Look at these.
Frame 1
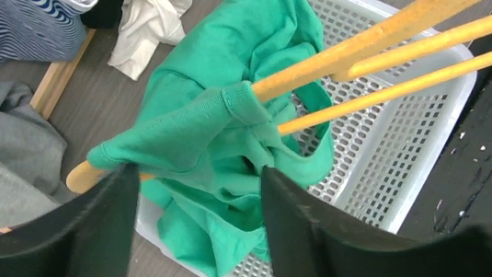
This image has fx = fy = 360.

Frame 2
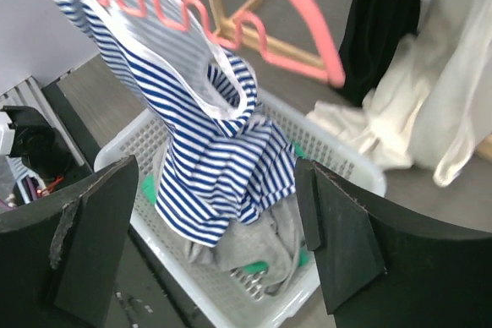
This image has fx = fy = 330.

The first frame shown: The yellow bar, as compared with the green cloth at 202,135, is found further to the right in the image.
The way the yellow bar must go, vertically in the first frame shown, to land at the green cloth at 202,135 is down.
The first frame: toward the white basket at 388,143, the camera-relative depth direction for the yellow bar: farther
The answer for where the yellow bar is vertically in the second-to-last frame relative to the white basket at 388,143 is up.
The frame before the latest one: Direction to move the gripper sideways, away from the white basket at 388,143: left.
